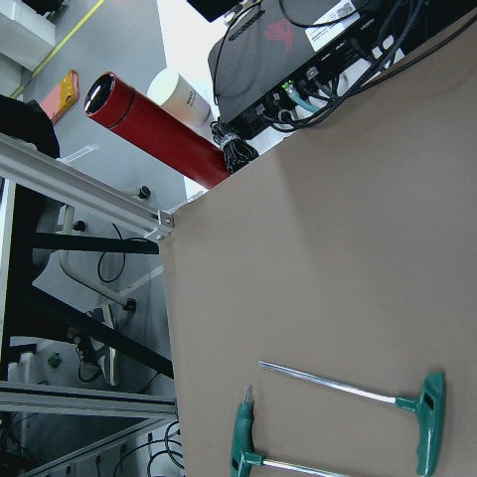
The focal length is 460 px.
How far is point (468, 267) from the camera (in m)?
0.40
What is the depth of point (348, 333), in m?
0.45
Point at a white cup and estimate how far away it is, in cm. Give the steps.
Position in the image: (171, 91)
Opposite edges: (154, 77), (206, 119)
Apparent size = √((206 − 154)² + (119 − 77)²) = 67 px
Real size ≈ 11.0 cm
Distance = focal length × real size / apparent size = 460 × 11.0 / 67 = 75.5 cm
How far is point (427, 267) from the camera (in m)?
0.42
